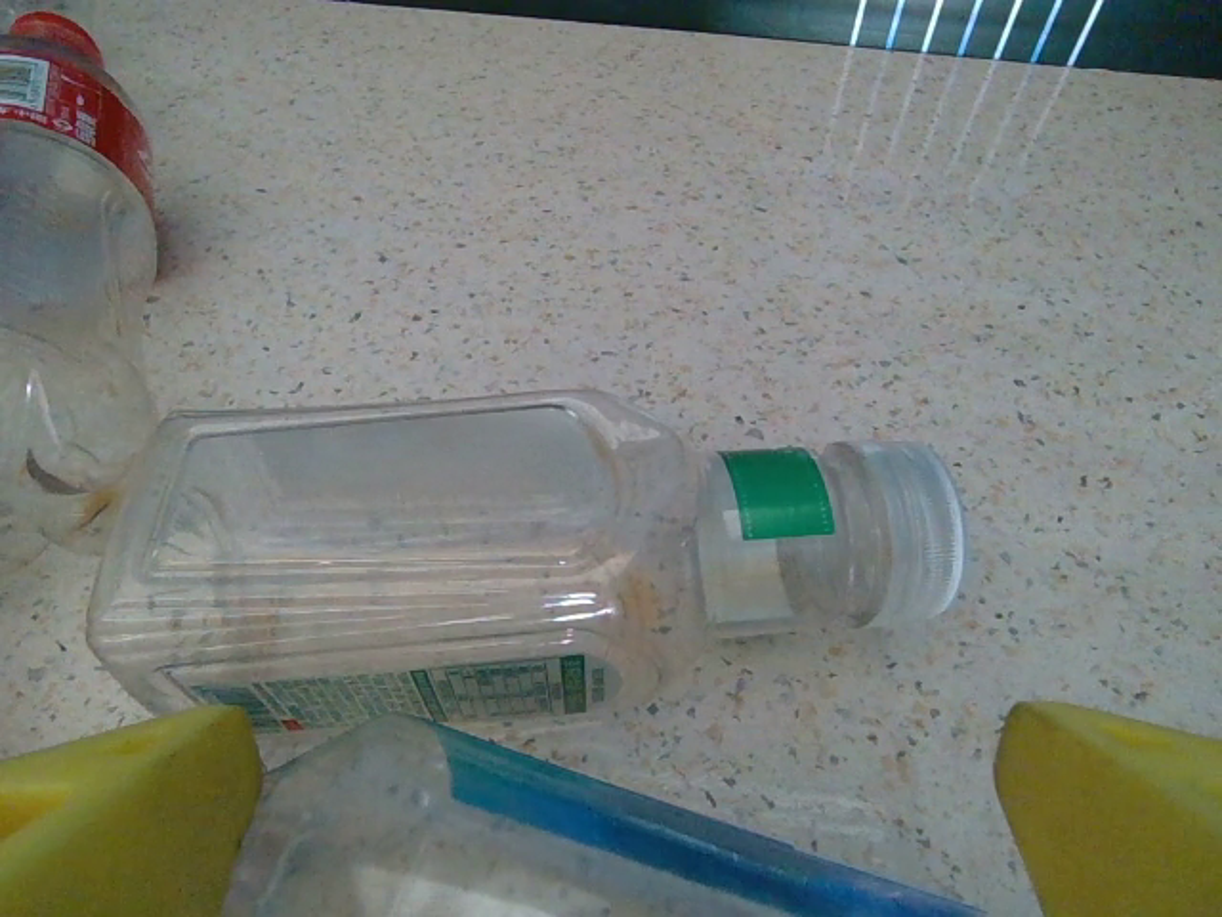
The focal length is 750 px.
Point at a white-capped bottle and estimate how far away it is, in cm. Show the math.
Location: (516, 554)
Opposite edges: (99, 581), (962, 530)
Size in the image = sqrt((962 - 99)^2 + (581 - 530)^2) = 865 px
True size: about 15.8 cm
Distance from the camera = focal length * true size / size in the image = 750 * 15.8 / 865 = 13.7 cm
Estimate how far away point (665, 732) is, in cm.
16.6
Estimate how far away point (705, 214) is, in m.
0.290
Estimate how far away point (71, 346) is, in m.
0.173
